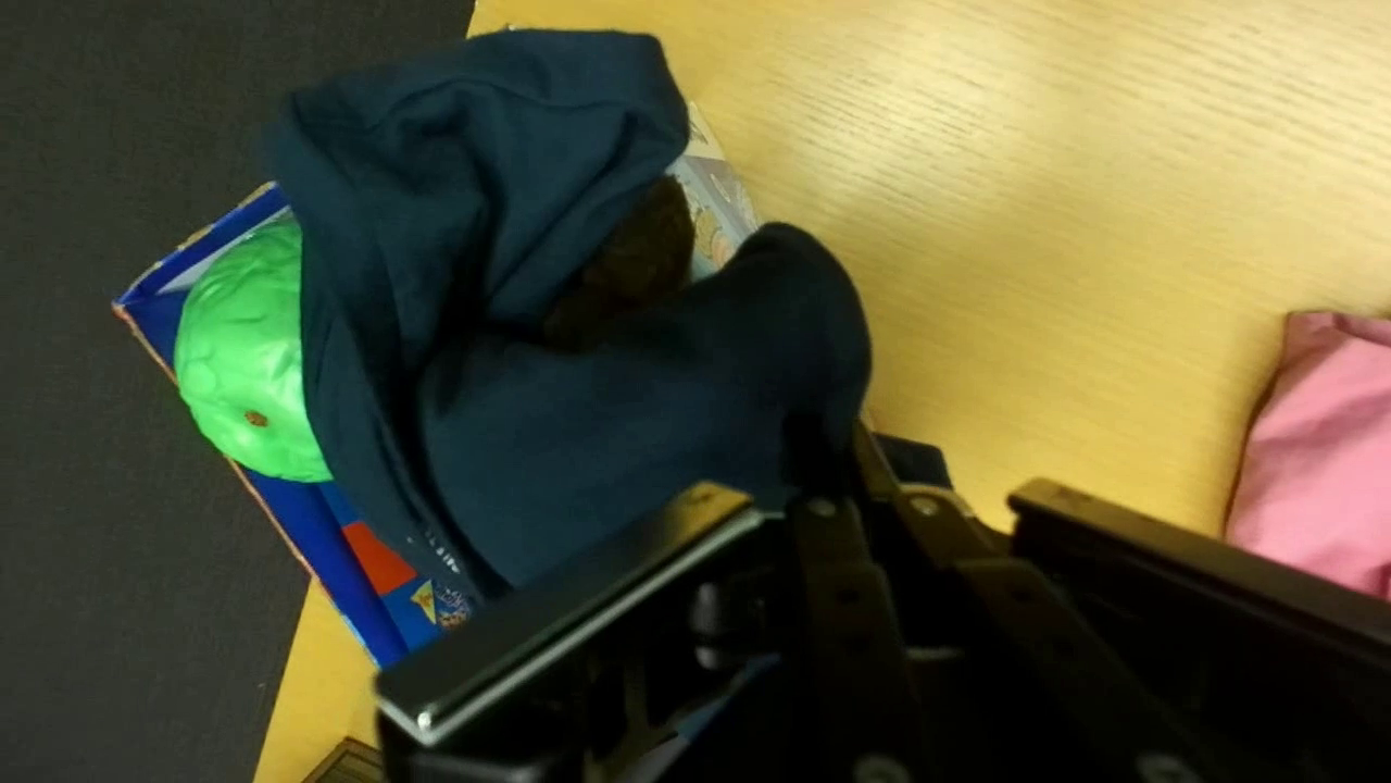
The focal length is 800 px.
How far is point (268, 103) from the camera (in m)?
1.26
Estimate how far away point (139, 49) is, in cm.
127.9
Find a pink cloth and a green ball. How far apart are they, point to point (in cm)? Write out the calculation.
Pink cloth: at (1311, 501), depth ≈ 36.9 cm
Green ball: at (239, 357), depth ≈ 21.9 cm
Difference across the image ≈ 41.4 cm
Depth difference = 36.9 - 21.9 = 15.0 cm
Straight-line distance = sqrt(difference across the image^2 + depth difference^2) = sqrt(41.4^2 + 15.0^2) = 44.0 cm
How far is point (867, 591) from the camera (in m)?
0.10
